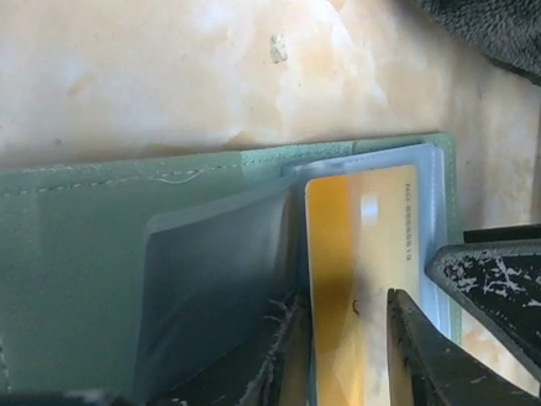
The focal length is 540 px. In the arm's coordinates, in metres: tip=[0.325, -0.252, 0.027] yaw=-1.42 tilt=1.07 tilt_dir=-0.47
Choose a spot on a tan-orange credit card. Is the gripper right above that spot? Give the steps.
Tan-orange credit card: pixel (362, 204)
Where the gripper would land: (339, 299)
Error right in the image ≈ 0.008 m
Error up in the image ≈ 0.027 m
Image right, in the arm's axes = (cos(yaw), sin(yaw)) = (cos(-1.42), sin(-1.42)) = (0.150, -0.989)
Image up, in the arm's axes = (-sin(yaw), cos(yaw)) = (0.989, 0.150)
Move = error right × image right + error up × image up = 0.008 × (0.150, -0.989) + 0.027 × (0.989, 0.150) = (0.028, -0.004) m
New position = tip + move = (0.325, -0.252) + (0.028, -0.004) = (0.353, -0.256) m
Distance to move = √(0.028² + (-0.004)²) = 0.028 m
Lined up (within 0.02 m)? 0.028 ≥ 0.02, so no
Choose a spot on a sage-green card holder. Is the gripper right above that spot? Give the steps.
Sage-green card holder: pixel (52, 222)
Where the gripper would land: (339, 299)
Error right in the image ≈ -0.071 m
Error up in the image ≈ 0.025 m
Image right, in the arm's axes = (cos(yaw), sin(yaw)) = (cos(-1.42), sin(-1.42)) = (0.150, -0.989)
Image up, in the arm's axes = (-sin(yaw), cos(yaw)) = (0.989, 0.150)
Move = error right × image right + error up × image up = -0.071 × (0.150, -0.989) + 0.025 × (0.989, 0.150) = (0.014, 0.074) m
New position = tip + move = (0.325, -0.252) + (0.014, 0.074) = (0.339, -0.178) m
Distance to move = √(0.014² + 0.074²) = 0.075 m
Lined up (within 0.02 m)? 0.075 ≥ 0.02, so no
